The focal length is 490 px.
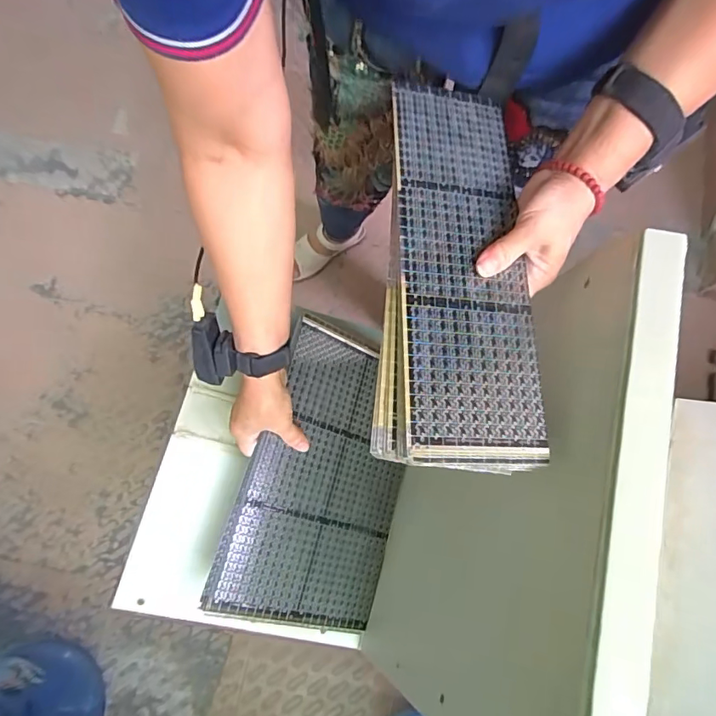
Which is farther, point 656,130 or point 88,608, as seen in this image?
point 88,608

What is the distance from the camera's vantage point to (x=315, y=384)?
59.9 cm

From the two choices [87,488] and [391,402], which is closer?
[391,402]

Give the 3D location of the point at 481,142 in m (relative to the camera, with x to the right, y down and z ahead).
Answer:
(0.112, -0.190, 0.446)

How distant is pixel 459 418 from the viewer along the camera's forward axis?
0.34 m

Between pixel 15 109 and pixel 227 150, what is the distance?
154.8 cm

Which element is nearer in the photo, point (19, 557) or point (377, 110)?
point (377, 110)

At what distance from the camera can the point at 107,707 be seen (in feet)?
3.22

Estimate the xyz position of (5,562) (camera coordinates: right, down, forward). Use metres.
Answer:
(-0.791, 0.466, 1.106)

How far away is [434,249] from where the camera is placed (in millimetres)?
390

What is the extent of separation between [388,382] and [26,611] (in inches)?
46.04

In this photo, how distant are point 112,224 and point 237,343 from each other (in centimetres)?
116.6

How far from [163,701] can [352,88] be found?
1174 millimetres

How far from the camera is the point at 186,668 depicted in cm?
100.3

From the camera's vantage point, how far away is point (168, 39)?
0.957 feet

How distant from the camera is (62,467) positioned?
114.8cm

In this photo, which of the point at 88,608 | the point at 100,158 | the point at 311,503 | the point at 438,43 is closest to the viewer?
the point at 438,43

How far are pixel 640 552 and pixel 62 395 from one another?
1277 mm

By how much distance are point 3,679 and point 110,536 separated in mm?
306

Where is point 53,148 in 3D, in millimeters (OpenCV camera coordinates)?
(-826, -564, 1442)

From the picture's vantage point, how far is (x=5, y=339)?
147.9cm

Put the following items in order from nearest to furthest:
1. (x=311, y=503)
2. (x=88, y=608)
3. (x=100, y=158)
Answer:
(x=311, y=503)
(x=88, y=608)
(x=100, y=158)

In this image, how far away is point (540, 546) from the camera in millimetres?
359
